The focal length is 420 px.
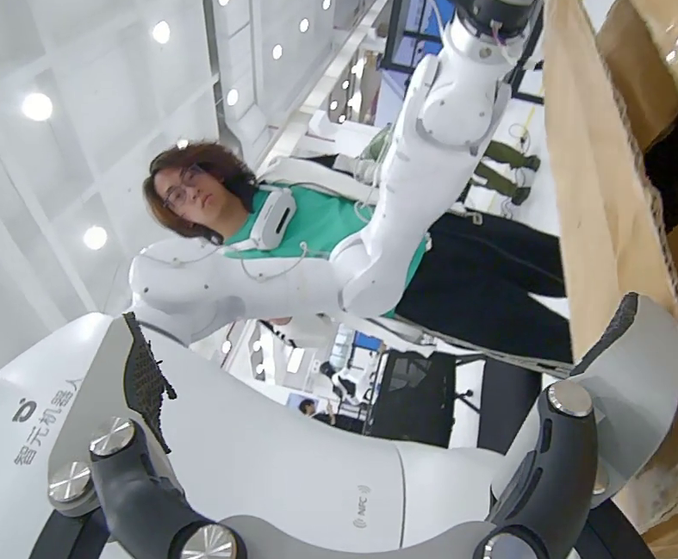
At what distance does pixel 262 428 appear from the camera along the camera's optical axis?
420mm

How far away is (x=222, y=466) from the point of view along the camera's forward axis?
378mm

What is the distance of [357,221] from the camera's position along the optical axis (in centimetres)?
94.1

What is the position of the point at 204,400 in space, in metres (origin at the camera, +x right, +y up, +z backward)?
(-0.140, -0.124, -0.422)

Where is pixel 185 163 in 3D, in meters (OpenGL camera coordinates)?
(-0.365, 0.259, -0.974)

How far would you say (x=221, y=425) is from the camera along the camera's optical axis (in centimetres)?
40.8

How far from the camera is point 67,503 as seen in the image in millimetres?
79

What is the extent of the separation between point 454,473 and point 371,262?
30.5 cm

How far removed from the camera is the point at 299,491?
0.376m

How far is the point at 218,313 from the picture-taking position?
57.1 cm

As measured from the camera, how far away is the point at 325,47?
5773 mm

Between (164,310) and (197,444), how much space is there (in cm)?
20.3

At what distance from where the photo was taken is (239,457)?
388mm

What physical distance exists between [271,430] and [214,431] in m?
0.054

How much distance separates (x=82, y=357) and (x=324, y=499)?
0.260m

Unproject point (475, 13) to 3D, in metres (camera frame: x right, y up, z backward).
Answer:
(0.115, 0.233, -0.350)

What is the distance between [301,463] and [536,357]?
66.7cm
